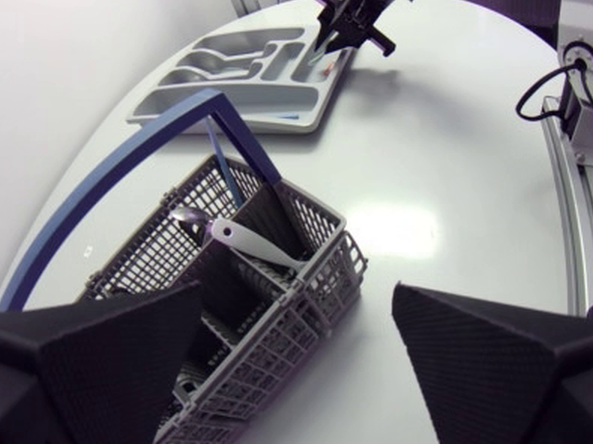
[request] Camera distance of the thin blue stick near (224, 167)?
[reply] Somewhere near 29 centimeters.
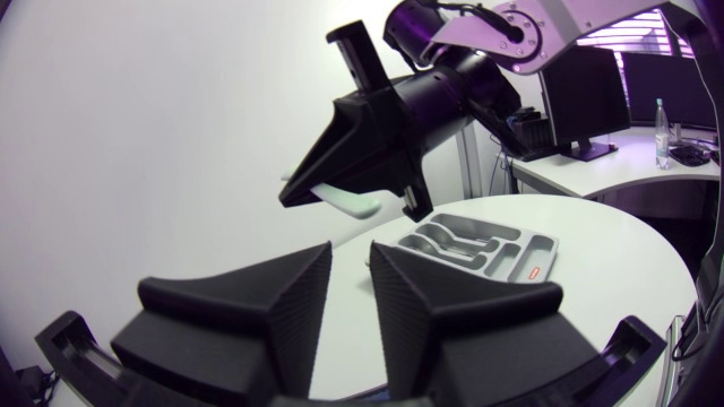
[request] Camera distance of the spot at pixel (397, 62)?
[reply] Somewhere near 95 centimeters.
